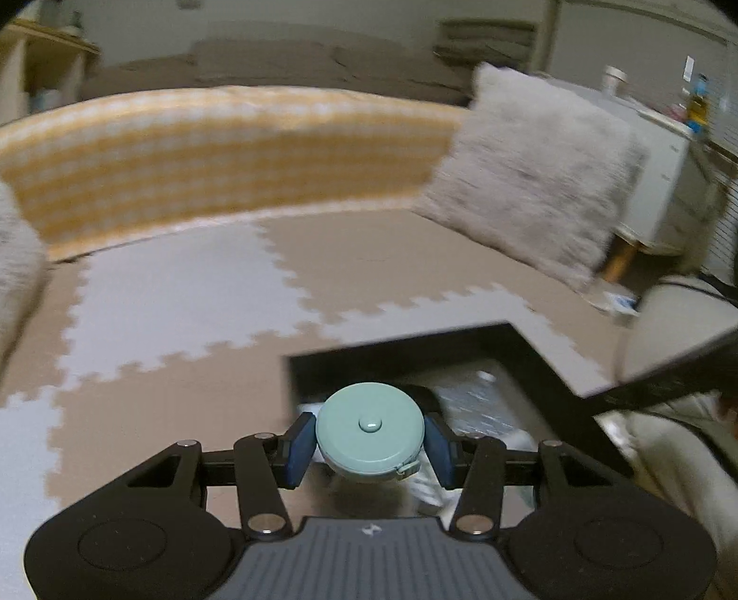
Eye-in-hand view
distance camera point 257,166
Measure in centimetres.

Approximately 50.2 cm.

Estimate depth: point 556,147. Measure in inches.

Looks like 19.7 in.

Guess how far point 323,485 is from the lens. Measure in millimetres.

I'd say 215 mm.

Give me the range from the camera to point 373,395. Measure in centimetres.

The depth is 14.9 cm.

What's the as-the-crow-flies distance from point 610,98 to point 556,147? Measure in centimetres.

approx 23.8 cm

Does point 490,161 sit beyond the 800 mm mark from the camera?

no

